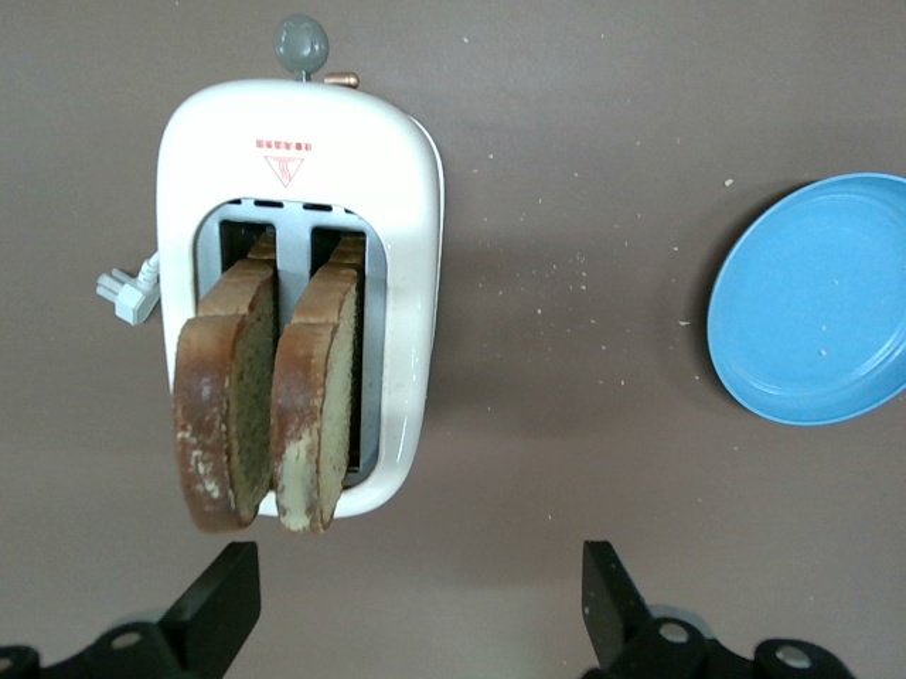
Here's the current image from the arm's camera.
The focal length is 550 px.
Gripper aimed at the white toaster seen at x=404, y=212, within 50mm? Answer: No
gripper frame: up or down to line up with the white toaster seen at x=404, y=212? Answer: You'd move up.
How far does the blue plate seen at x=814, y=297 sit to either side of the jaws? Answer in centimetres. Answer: Just about 29.3cm right.
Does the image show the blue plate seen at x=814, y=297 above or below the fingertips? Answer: The blue plate seen at x=814, y=297 appears above the fingertips in the image.
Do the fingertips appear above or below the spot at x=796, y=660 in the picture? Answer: In the picture, the fingertips are above the spot at x=796, y=660.
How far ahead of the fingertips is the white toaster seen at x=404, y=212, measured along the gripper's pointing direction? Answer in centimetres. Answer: 9.4cm forward.
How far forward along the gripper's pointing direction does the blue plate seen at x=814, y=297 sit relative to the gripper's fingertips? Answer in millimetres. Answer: Close to 275mm.
